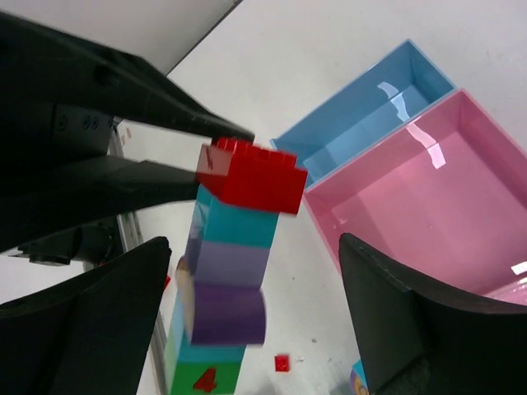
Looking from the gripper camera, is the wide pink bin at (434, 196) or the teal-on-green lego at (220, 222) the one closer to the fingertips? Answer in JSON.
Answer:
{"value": "teal-on-green lego"}
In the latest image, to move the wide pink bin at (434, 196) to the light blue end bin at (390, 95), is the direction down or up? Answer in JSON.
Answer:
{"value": "up"}
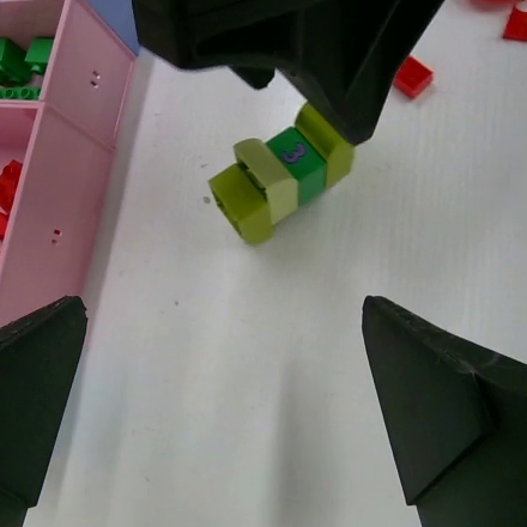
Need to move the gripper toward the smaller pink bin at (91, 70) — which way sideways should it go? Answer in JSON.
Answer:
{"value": "left"}
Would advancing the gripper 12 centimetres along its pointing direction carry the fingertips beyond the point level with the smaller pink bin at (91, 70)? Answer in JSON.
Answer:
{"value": false}
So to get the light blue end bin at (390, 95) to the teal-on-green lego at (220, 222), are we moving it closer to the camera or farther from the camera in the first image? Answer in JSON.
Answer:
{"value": "closer"}
